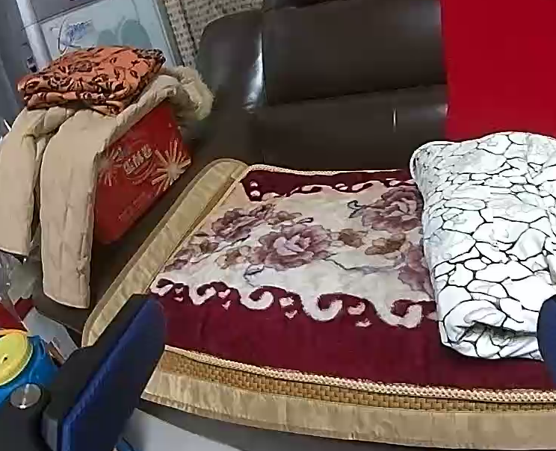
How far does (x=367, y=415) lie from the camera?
556 millimetres

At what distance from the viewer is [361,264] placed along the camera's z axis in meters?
0.693

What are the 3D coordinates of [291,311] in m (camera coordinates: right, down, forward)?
(0.018, 0.126, 0.659)

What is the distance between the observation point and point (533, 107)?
0.794 meters

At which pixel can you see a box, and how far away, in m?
(141,178), 0.954 m

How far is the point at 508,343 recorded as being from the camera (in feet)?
1.415

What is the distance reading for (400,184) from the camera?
866 millimetres

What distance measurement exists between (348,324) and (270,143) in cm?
65.1

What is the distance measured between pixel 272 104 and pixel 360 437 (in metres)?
0.892

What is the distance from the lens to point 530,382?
17.33 inches

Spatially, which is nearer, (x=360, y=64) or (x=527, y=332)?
(x=527, y=332)

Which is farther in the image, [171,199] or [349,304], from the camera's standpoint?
[171,199]

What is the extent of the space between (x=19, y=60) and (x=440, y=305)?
1313 mm

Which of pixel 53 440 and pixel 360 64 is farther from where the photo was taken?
pixel 360 64

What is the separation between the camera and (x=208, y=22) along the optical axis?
1.465 metres

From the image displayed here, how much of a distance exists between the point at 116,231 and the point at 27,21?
70.6 cm

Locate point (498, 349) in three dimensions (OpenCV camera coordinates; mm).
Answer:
(227, 139, 434)

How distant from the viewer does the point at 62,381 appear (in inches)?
3.47

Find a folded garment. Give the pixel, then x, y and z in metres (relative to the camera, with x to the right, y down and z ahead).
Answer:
[522, 234], at (0.268, 0.015, 0.456)
